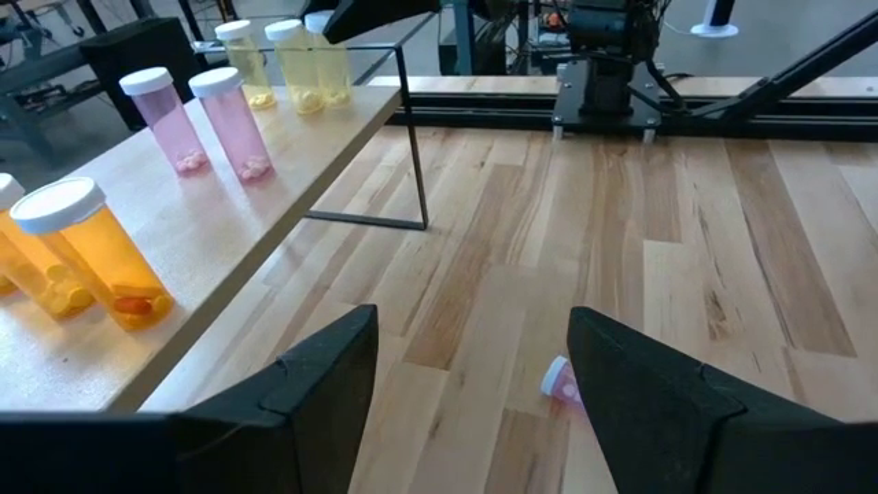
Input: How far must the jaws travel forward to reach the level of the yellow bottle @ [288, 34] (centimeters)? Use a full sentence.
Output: To be level with the yellow bottle @ [288, 34], the gripper must still advance 24.1 centimeters.
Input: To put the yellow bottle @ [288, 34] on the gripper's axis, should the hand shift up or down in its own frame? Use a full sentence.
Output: In the gripper frame, the vertical direction toward the yellow bottle @ [288, 34] is up.
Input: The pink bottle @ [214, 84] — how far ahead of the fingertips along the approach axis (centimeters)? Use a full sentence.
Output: In the gripper's forward direction, the gap from the tips to the pink bottle @ [214, 84] measures 15.2 centimeters.
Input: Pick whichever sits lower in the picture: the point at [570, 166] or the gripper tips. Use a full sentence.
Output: In the picture, the gripper tips appear lower than the point at [570, 166].
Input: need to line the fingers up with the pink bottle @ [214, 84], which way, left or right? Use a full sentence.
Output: For alignment with the pink bottle @ [214, 84], the direction of travel is left.
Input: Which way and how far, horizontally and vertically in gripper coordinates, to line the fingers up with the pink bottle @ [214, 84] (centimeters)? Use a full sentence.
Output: In the tool frame, pointing the fingers straight at the pink bottle @ [214, 84] calls for a shift of 13.1 centimeters to the left and 5.8 centimeters up.
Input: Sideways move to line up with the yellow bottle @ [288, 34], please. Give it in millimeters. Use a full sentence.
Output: Taken left-right from the claw, the yellow bottle @ [288, 34] is located 117 millimeters to the left.
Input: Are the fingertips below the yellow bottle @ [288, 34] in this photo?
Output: Yes.
